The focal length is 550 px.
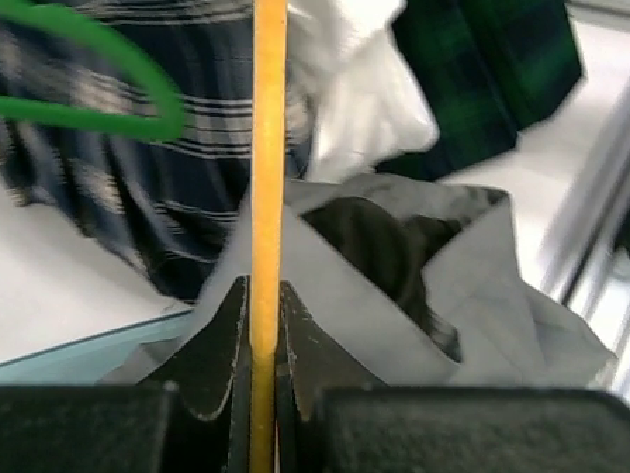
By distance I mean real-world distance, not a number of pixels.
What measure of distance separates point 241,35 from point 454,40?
28.1cm

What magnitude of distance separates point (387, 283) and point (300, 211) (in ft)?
0.219

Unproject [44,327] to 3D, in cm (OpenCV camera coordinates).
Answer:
(-27.1, 9.1, 53.1)

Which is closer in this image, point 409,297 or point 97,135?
point 409,297

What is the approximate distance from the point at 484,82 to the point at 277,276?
464 mm

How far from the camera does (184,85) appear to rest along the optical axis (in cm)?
30.3

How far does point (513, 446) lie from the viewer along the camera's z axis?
34mm

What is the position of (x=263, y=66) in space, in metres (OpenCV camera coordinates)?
(-0.008, -0.027, 0.088)

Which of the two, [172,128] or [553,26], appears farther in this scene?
[553,26]

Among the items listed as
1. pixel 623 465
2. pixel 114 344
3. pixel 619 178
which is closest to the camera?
pixel 623 465

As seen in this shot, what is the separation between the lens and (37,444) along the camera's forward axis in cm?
3.2

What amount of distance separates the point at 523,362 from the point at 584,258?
0.575 feet

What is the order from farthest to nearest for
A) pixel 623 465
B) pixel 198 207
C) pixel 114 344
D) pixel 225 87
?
pixel 114 344
pixel 198 207
pixel 225 87
pixel 623 465

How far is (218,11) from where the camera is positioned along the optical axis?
0.249 metres

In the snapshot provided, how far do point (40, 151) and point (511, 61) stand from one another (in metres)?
0.417

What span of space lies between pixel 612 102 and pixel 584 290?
24.7 cm

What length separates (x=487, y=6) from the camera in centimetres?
46.2

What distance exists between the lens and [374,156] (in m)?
0.361

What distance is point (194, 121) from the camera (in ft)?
1.023

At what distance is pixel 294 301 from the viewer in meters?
0.123

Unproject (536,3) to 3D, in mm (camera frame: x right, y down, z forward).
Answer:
(181, -191, 455)

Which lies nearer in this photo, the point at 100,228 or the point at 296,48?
the point at 296,48

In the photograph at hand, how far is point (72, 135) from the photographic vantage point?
0.395 metres
